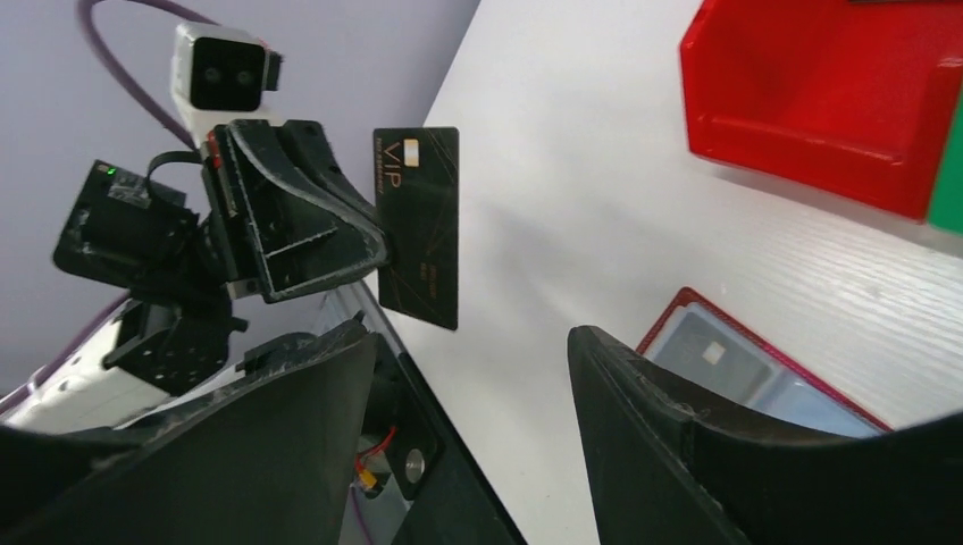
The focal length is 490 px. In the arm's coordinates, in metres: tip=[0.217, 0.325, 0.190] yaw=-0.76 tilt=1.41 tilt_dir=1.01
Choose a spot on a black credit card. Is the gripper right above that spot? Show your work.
Black credit card: pixel (416, 152)
Spot straight below the gripper: (744, 400)
Offset right in the image ≈ -0.033 m
Offset up in the image ≈ 0.086 m
Image right, in the arm's axes = (cos(yaw), sin(yaw)) = (cos(-0.76), sin(-0.76)) = (0.725, -0.689)
Image up, in the arm's axes = (-sin(yaw), cos(yaw)) = (0.689, 0.725)
Move = offset right * image right + offset up * image up = -0.033 * (0.725, -0.689) + 0.086 * (0.689, 0.725) = (0.035, 0.085) m
New position = tip + move = (0.217, 0.325) + (0.035, 0.085) = (0.252, 0.410) m
Distance to move = sqrt(0.035^2 + 0.085^2) = 0.092 m
Lined up (within 0.02 m)? 0.092 >= 0.02, so no
